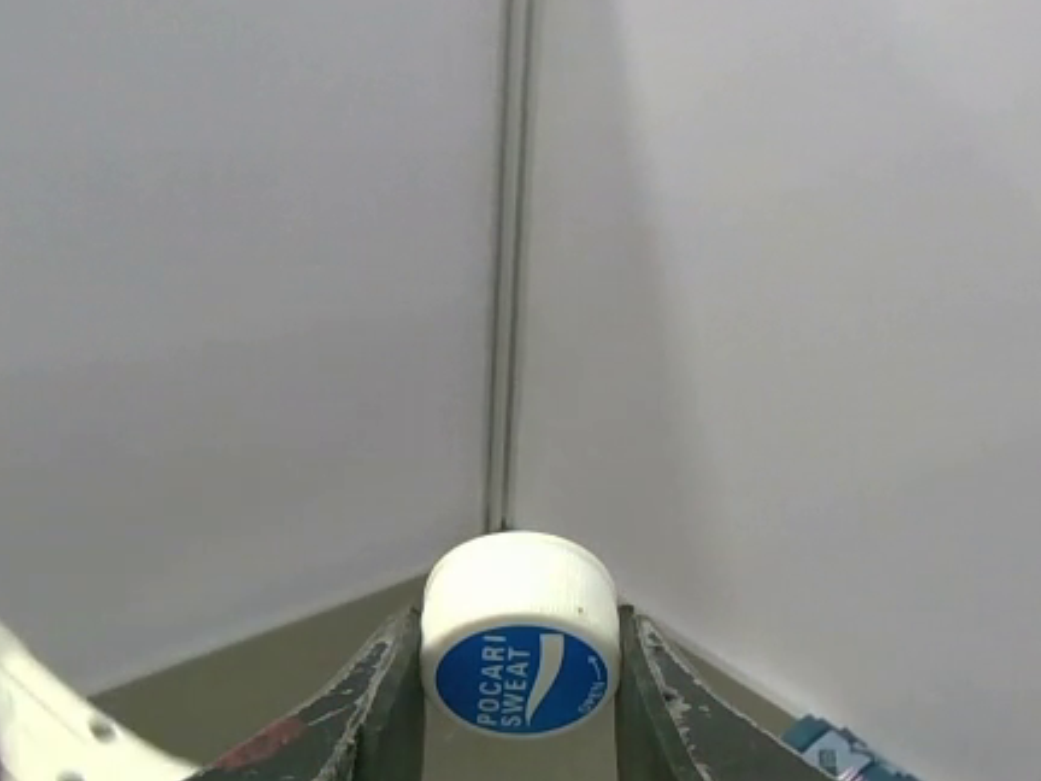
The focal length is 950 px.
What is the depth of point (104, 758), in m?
0.285
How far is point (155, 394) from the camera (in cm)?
85.4
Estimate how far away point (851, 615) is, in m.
0.850
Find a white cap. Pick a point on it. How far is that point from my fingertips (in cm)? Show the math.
Where the fingertips would meet: pixel (525, 633), depth ≈ 14.9 cm
White cap: pixel (519, 611), depth ≈ 12.3 cm
Ahead = object depth - fingertip depth = 12.3 - 14.9 = -2.6 cm
Right of the fingertips ≈ 0.0 cm
Down from the fingertips ≈ -0.6 cm
Distance = √(ahead² + right² + down²) = √((-2.6)² + 0.0² + (-0.6)²) = 2.7 cm
